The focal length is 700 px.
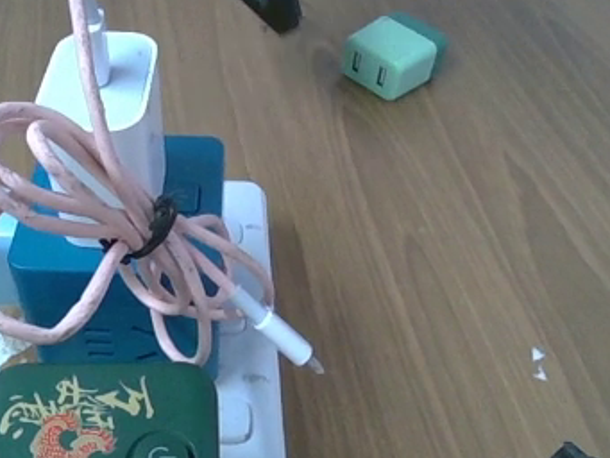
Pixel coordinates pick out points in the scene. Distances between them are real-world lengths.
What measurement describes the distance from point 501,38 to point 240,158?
20.9 centimetres

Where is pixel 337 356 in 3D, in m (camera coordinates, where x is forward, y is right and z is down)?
(0.283, 0.012, 0.051)

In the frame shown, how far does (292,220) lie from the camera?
33.2 centimetres

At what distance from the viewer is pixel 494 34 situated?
470mm

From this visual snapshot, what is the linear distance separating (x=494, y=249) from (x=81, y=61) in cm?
24.6

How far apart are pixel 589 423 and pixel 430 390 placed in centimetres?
6.1

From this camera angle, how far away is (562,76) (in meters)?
0.446

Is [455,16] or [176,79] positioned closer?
[176,79]

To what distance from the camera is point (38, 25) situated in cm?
41.6

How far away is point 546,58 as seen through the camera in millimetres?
458

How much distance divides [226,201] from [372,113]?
0.136 metres

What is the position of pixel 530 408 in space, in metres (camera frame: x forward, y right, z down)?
(0.280, 0.086, 0.070)

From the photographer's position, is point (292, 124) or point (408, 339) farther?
point (292, 124)

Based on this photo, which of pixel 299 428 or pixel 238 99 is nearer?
pixel 299 428

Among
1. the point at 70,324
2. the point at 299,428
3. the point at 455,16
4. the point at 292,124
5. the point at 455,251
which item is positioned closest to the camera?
the point at 70,324

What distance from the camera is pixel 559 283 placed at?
12.92 inches

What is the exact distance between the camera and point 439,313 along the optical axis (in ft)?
1.006

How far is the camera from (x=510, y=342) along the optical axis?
0.990 feet

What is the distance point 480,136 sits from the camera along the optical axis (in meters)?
0.394

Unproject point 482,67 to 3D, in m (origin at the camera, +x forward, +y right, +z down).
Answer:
(0.442, 0.105, -0.097)

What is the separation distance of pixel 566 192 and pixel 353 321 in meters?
0.145

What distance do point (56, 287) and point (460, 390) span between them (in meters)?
0.167

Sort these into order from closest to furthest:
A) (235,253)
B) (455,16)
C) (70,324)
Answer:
1. (70,324)
2. (235,253)
3. (455,16)
